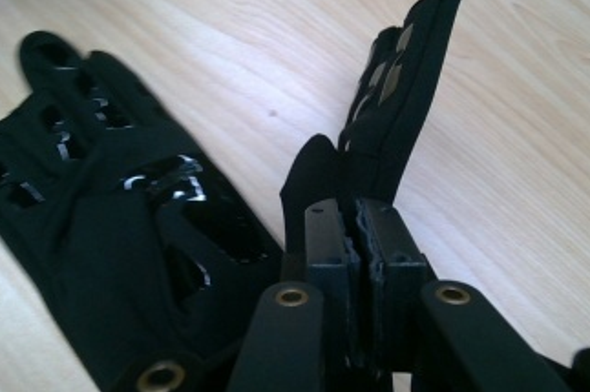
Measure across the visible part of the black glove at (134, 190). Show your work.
Actual span ≈ 9.6 cm
Edges: (27, 271), (196, 144)
Span in pixels = sqrt((196 - 27)^2 + (271 - 144)^2) = 211 px
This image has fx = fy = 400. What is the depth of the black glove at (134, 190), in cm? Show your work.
Distance = focal length * actual span / span in pixels = 400 * 9.6 / 211 = 18.2 cm
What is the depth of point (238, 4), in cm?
24.4
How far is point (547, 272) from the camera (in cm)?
21.6
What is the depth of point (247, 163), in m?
0.21
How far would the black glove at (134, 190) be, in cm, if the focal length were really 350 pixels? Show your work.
Distance = focal length * actual span / span in pixels = 350 * 9.6 / 211 = 15.9 cm
